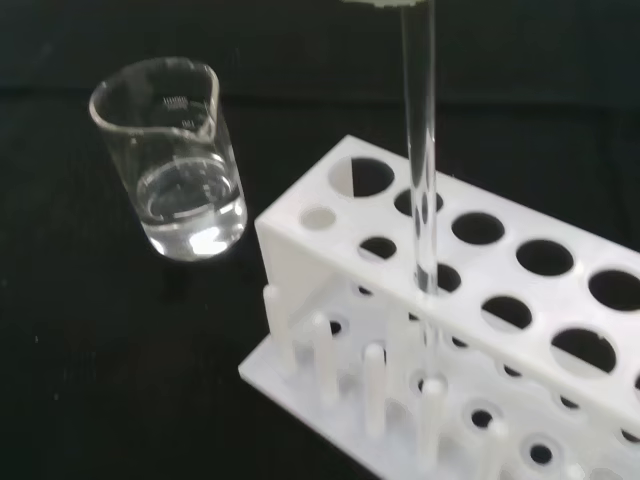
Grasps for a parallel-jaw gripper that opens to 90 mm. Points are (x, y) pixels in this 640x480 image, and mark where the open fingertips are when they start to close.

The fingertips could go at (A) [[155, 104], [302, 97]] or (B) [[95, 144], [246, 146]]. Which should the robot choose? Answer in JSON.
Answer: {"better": "B", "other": "finger_hits_object"}

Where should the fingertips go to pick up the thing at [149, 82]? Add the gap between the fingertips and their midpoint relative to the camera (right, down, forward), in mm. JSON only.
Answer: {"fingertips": [[88, 161], [246, 117]], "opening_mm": 89, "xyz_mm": [-85, -57, 342]}

